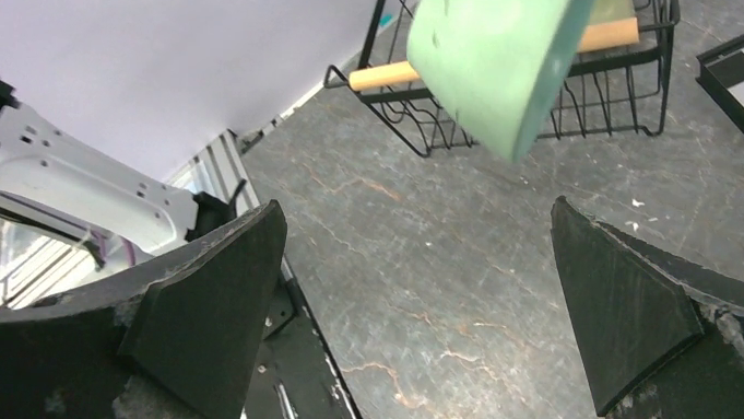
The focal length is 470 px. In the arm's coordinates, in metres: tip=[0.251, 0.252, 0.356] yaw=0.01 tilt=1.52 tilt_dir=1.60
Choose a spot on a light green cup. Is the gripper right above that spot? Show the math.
Light green cup: at (506, 3)
Going straight down, the gripper lands at: (581, 392)
Gap right in the picture ≈ 0.040 m (measured parallel to the ground, though from here the point appears left of the landing spot)
Gap up in the picture ≈ 0.071 m
Picture right, in the arm's axes = (cos(yaw), sin(yaw)) = (cos(0.01), sin(0.01)) = (1.000, 0.010)
Picture up, in the arm's axes = (-sin(yaw), cos(yaw)) = (-0.010, 1.000)
Move = gap right * picture right + gap up * picture up = 0.040 * (1.000, 0.010) + 0.071 * (-0.010, 1.000) = (0.039, 0.071) m
Target = tip + move = (0.251, 0.252) + (0.039, 0.071) = (0.290, 0.323) m
Length of the move = sqrt(0.039^2 + 0.071^2) = 0.081 m
Lined up (within 0.02 m)? 0.081 >= 0.02, so no
